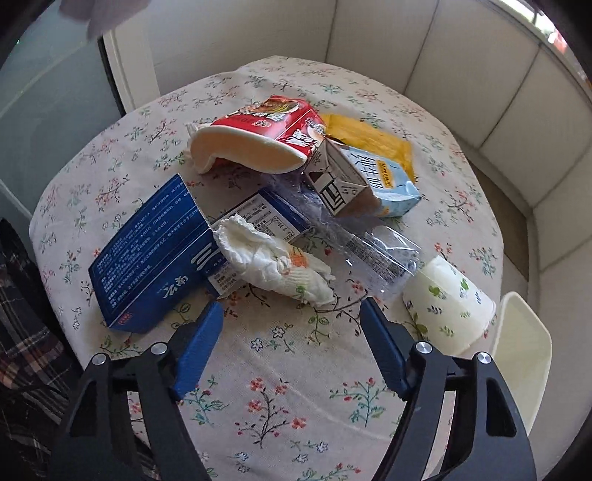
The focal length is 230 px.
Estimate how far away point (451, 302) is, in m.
0.147
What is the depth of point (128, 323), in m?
0.123
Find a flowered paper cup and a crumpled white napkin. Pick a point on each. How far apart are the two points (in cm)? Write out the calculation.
Flowered paper cup: pixel (448, 307), depth ≈ 14.7 cm
Crumpled white napkin: pixel (274, 259), depth ≈ 14.1 cm
Difference across the image ≈ 14.2 cm
Depth difference = 14.7 - 14.1 = 0.6 cm
Straight-line distance = √(difference across the image² + depth difference²) = √(14.2² + 0.6²) = 14.2 cm
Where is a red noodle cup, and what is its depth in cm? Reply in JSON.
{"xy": [259, 137], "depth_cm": 13.2}
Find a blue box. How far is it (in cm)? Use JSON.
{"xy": [152, 255], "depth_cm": 12.5}
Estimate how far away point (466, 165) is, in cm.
29.7
